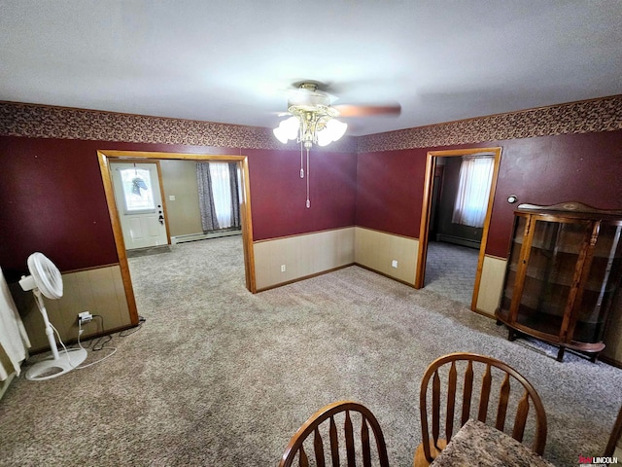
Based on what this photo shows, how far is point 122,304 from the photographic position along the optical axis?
298 cm

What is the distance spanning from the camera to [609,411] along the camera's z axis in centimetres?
193

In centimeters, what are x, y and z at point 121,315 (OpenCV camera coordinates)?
(-224, 97, 298)

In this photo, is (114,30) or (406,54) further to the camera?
(406,54)

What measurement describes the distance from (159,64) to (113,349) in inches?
110

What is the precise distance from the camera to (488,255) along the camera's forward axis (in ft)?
10.2

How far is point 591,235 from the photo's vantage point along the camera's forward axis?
2.17m

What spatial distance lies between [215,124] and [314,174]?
5.45ft

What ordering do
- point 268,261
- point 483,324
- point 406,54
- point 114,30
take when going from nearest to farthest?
point 114,30, point 406,54, point 483,324, point 268,261

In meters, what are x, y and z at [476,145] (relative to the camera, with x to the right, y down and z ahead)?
(1.99, -1.06, 3.02)

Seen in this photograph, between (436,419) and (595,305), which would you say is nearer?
(436,419)

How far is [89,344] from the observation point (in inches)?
108

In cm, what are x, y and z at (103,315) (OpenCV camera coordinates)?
(-238, 94, 288)

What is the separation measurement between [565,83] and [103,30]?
2772 mm

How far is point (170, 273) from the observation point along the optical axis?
4.71m

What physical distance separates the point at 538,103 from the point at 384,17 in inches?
87.7

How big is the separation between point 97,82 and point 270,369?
8.68ft

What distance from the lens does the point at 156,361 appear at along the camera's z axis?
8.14 feet

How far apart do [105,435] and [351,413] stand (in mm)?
1776

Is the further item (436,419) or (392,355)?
(392,355)

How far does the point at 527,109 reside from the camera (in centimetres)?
254

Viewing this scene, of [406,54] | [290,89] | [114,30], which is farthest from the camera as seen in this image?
[290,89]

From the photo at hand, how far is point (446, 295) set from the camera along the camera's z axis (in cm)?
377
